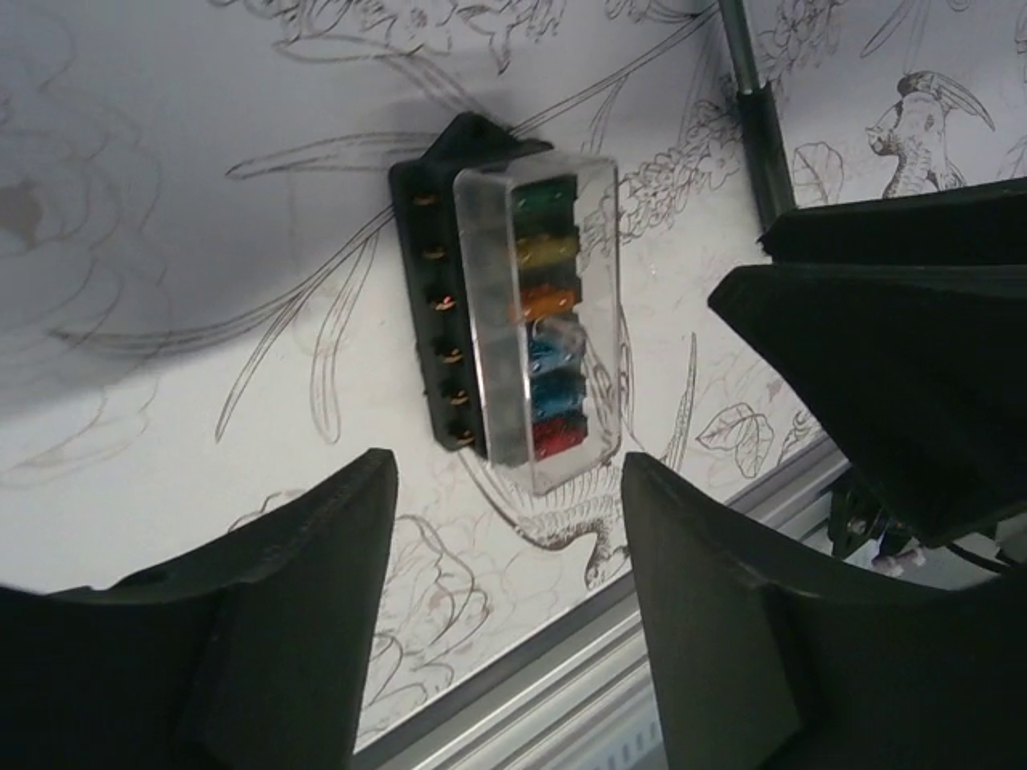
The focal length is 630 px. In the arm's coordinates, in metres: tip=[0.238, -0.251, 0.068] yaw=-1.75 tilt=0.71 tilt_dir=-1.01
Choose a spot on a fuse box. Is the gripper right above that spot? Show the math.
Fuse box: at (504, 217)
Where the gripper would land: (386, 374)
Gap right in the image ≈ 0.021 m
Gap up in the image ≈ 0.052 m
Image right, in the arm's axes = (cos(yaw), sin(yaw)) = (cos(-1.75), sin(-1.75)) = (-0.178, -0.984)
Image up, in the arm's axes = (-sin(yaw), cos(yaw)) = (0.984, -0.178)
Move = gap right × image right + gap up × image up = 0.021 × (-0.178, -0.984) + 0.052 × (0.984, -0.178) = (0.047, -0.030) m
Target = tip + move = (0.238, -0.251) + (0.047, -0.030) = (0.285, -0.281) m
Length of the move = √(0.047² + (-0.030)²) = 0.056 m
Lined up (within 0.02 m)? 0.056 ≥ 0.02, so no
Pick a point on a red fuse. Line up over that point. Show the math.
Red fuse: at (557, 433)
Where the gripper would land: (386, 374)
Gap right in the image ≈ 0.040 m
Gap up in the image ≈ -0.016 m
Image right, in the arm's axes = (cos(yaw), sin(yaw)) = (cos(-1.75), sin(-1.75)) = (-0.178, -0.984)
Image up, in the arm's axes = (-sin(yaw), cos(yaw)) = (0.984, -0.178)
Move = gap right × image right + gap up × image up = 0.040 × (-0.178, -0.984) + (-0.016) × (0.984, -0.178) = (-0.023, -0.037) m
Target = tip + move = (0.238, -0.251) + (-0.023, -0.037) = (0.215, -0.288) m
Length of the move = √((-0.023)² + (-0.037)²) = 0.044 m
Lined up before the move (within 0.02 m)? 0.044 ≥ 0.02, so no
